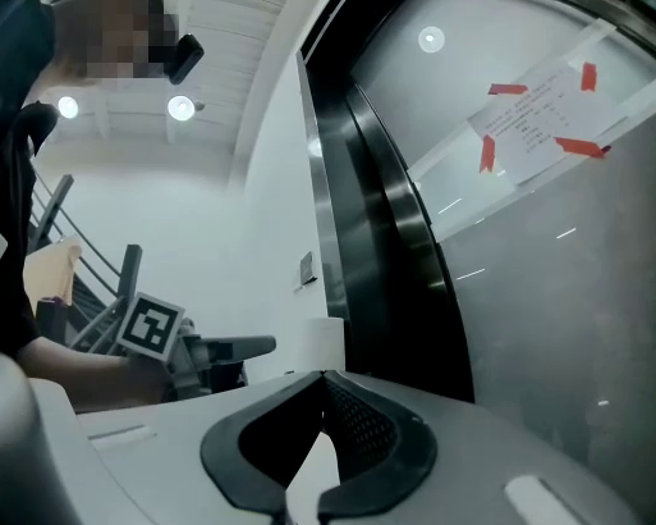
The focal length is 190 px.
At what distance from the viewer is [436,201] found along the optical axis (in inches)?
17.52

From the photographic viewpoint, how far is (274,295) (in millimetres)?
947

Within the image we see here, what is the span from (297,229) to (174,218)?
3761 millimetres

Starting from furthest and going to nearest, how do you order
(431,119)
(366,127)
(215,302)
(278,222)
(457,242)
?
(215,302)
(278,222)
(366,127)
(431,119)
(457,242)

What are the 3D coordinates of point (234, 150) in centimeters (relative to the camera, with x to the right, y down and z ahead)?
(-222.5, -274.2, 409.0)

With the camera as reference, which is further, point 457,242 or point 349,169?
point 349,169

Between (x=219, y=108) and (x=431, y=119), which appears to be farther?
(x=219, y=108)

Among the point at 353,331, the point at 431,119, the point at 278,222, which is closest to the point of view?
the point at 353,331

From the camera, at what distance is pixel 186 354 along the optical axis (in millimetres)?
172

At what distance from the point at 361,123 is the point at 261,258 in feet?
3.215

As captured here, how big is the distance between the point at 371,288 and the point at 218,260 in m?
3.525

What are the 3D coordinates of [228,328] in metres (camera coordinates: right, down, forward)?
(-1.671, 1.089, 2.897)

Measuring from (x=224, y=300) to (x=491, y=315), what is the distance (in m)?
3.504

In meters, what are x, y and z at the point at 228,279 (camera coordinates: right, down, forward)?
(-1.758, 0.288, 3.163)

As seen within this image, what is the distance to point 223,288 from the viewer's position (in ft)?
10.201

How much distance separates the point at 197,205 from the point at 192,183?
1.989 ft

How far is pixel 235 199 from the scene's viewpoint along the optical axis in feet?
12.550

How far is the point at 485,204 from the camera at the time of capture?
33.9 cm

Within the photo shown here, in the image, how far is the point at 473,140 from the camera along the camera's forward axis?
0.352 m

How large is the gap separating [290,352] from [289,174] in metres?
0.833

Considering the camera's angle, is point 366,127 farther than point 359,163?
Yes

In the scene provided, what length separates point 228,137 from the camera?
407.2cm

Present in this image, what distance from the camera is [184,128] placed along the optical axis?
3.483 meters
